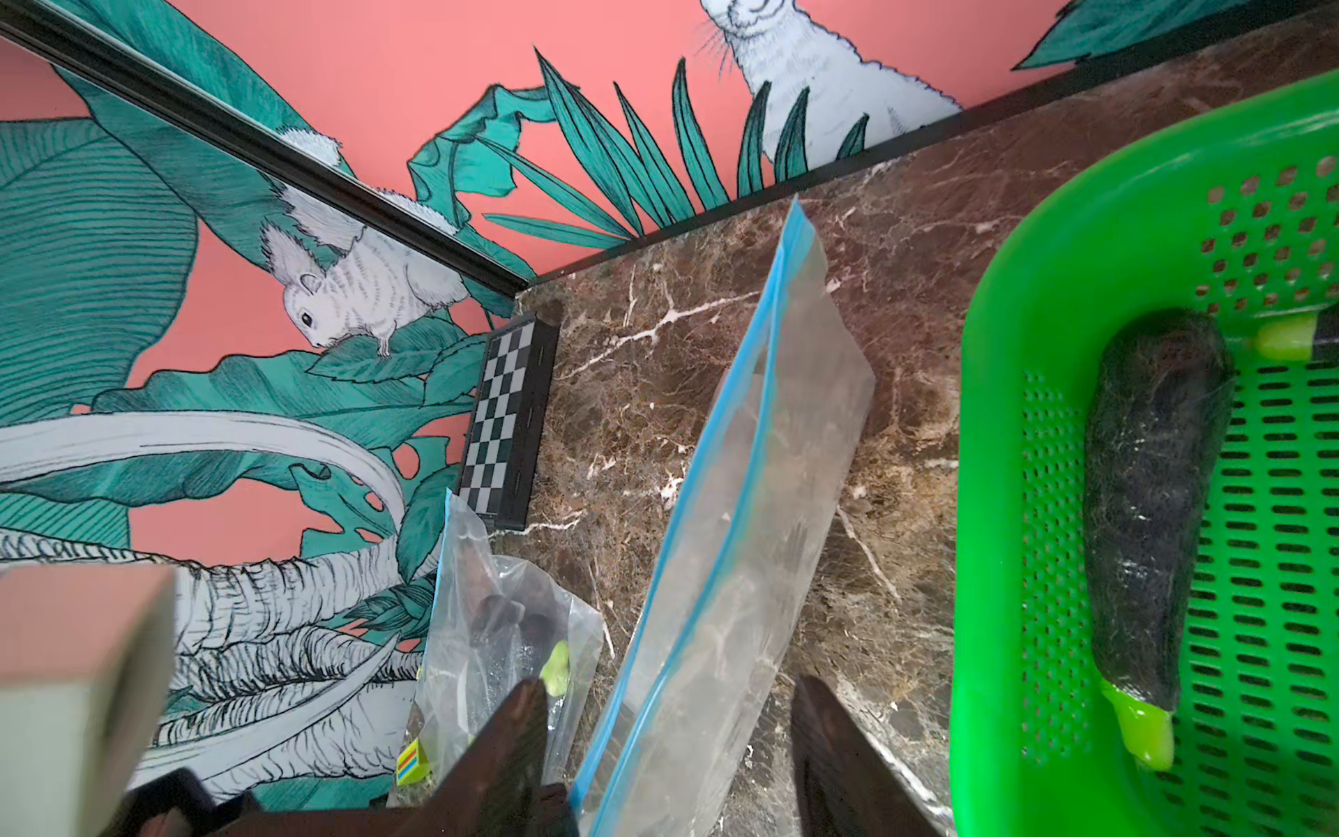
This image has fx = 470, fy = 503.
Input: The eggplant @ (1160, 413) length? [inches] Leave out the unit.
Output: 5.7
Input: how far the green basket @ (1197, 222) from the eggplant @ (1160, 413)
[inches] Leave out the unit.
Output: 2.5
